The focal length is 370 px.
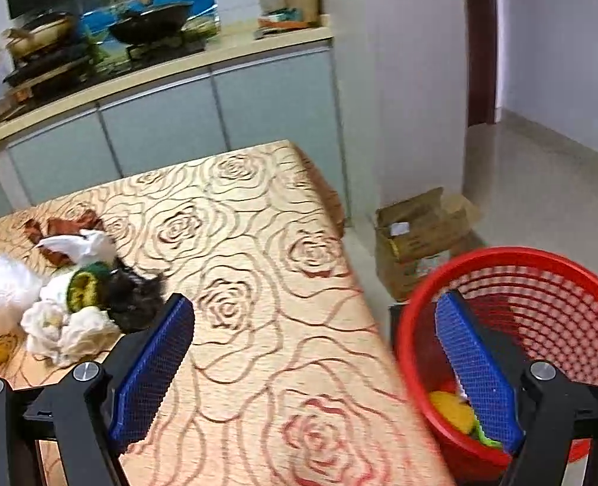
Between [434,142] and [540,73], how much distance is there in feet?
4.39

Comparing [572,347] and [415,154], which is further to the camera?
[415,154]

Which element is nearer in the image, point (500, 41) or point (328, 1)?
point (328, 1)

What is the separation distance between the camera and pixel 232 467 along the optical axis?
0.19 metres

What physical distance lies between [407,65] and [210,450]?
93.1 cm

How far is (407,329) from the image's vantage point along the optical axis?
254 millimetres

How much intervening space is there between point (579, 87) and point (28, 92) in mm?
2675

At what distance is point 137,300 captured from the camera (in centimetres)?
26.9

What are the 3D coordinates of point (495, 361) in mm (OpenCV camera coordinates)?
(48, 30, 77)

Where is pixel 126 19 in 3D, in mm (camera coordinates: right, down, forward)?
(-545, -670, 877)

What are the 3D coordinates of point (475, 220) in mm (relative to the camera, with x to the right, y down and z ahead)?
(544, -61, 1034)

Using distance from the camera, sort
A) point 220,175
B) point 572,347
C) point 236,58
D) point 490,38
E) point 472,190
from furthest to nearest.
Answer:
point 490,38 > point 472,190 > point 236,58 > point 220,175 > point 572,347

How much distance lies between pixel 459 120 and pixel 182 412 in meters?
1.07

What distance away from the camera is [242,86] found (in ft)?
3.31

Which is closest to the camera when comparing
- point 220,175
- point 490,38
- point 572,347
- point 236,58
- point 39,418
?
point 39,418

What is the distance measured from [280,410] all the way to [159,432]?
0.09 meters

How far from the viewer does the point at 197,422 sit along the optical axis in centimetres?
21.7

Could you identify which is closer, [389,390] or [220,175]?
[389,390]

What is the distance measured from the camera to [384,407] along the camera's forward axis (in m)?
0.21

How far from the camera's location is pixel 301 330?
0.886ft

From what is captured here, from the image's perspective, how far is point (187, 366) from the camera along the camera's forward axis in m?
0.26

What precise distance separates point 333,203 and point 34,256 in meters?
0.52

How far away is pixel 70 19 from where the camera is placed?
35.84 inches
